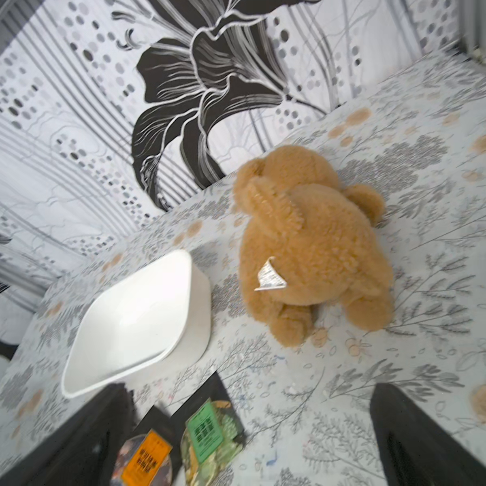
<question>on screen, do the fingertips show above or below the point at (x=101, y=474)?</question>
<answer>above</answer>
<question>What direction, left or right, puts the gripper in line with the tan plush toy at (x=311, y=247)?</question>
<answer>right</answer>
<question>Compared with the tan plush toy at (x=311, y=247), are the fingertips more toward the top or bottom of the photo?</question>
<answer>bottom</answer>
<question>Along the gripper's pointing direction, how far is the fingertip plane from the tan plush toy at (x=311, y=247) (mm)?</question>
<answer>125 mm</answer>
